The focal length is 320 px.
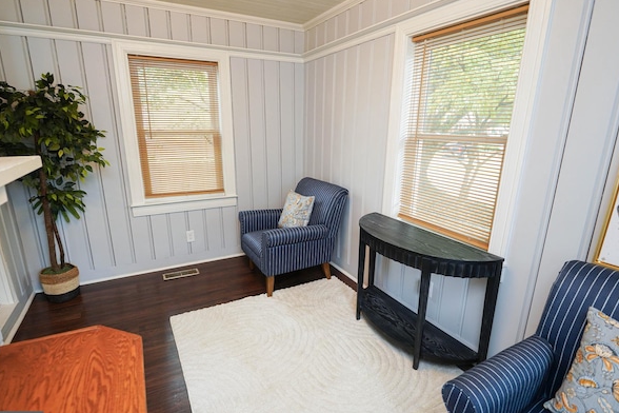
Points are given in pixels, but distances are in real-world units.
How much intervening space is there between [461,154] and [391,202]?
689 mm

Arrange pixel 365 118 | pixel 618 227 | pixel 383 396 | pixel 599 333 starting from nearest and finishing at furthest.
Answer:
pixel 599 333 → pixel 618 227 → pixel 383 396 → pixel 365 118

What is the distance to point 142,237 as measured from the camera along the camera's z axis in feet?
10.6

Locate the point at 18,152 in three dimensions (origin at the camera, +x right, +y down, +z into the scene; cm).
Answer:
(-218, -40, 235)

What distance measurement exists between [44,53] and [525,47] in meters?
3.45

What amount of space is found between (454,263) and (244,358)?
1.46 m

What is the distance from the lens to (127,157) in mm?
3012

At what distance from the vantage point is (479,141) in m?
1.94

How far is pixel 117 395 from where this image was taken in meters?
0.86

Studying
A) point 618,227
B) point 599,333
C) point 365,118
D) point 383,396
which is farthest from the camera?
point 365,118

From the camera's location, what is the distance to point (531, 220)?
170 centimetres

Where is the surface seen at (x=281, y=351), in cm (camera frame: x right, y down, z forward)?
(-19, 100, 217)

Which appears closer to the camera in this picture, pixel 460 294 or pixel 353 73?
pixel 460 294

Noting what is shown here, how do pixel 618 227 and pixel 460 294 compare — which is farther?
pixel 460 294

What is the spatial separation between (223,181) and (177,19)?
5.24 feet

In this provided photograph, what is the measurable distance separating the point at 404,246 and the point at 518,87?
1.05 m

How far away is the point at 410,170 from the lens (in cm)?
245

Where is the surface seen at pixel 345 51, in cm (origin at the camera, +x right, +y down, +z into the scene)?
(33, -143, 292)

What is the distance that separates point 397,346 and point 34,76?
3.57 meters

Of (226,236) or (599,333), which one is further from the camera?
(226,236)

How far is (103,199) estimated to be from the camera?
9.82 feet

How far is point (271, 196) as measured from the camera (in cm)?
382

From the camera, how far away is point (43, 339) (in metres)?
1.06
